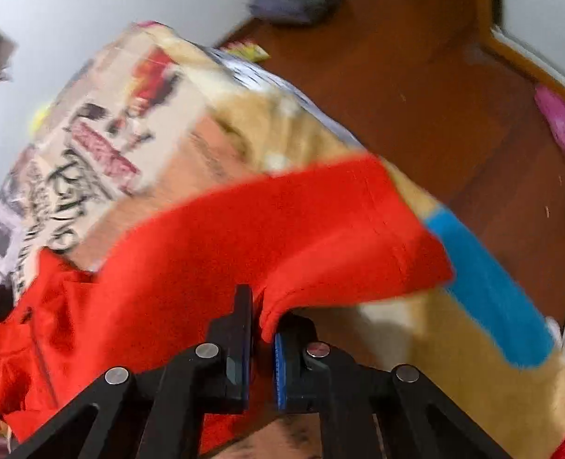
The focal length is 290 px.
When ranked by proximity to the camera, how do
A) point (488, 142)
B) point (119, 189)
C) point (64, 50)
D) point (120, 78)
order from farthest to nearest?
1. point (64, 50)
2. point (488, 142)
3. point (120, 78)
4. point (119, 189)

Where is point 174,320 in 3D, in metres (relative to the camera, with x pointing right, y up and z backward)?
(-0.047, -0.041, -0.116)

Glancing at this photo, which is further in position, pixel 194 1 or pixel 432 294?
pixel 194 1

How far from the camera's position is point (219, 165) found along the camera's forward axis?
18.2cm

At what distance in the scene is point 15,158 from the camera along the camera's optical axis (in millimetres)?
901

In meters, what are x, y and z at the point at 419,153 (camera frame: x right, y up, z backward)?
(0.348, 0.185, -0.639)

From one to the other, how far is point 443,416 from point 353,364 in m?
0.029

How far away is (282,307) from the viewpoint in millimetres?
89

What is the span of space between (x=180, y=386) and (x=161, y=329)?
0.212ft

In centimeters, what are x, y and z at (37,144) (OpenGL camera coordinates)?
(-51.5, 18.2, -42.0)

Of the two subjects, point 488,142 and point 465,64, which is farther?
point 465,64

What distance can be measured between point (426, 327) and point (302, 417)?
0.212 ft

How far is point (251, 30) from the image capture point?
1.138 metres

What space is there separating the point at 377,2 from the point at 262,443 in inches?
53.85

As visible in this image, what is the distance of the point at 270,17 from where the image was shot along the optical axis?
94.0 cm

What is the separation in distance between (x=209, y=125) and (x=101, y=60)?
46.2cm

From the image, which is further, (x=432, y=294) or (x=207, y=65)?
(x=207, y=65)

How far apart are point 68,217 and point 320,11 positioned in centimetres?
113.7

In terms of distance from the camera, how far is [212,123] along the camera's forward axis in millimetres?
209

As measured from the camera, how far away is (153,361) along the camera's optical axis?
110 mm

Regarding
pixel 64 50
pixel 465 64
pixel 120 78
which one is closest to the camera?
pixel 120 78

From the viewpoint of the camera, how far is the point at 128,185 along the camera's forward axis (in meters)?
0.320

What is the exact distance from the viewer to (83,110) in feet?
1.344
